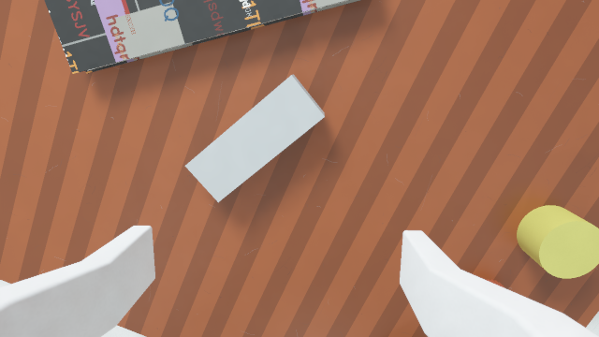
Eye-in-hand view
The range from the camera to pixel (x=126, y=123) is 24.5 centimetres.
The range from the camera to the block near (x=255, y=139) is 22.3 centimetres.
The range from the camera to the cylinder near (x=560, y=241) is 22.5 centimetres.
